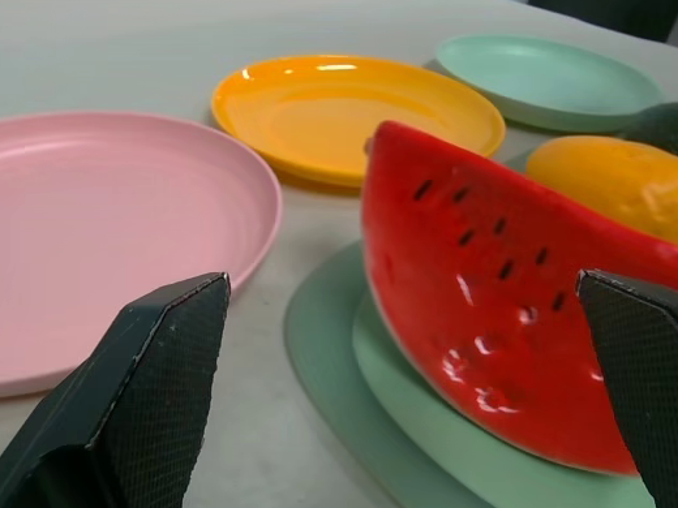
Point (86, 261) sits 227 mm from the camera.
By my estimate, point (423, 493) is 151 mm from the camera.
The camera sees point (197, 319) at a depth of 85 mm.
Looking through the camera, point (467, 377) is about 163 mm away.
Of point (357, 123) and point (294, 295), the one nearer the lens is point (294, 295).
By my estimate, point (76, 168) is 282 mm from the camera.
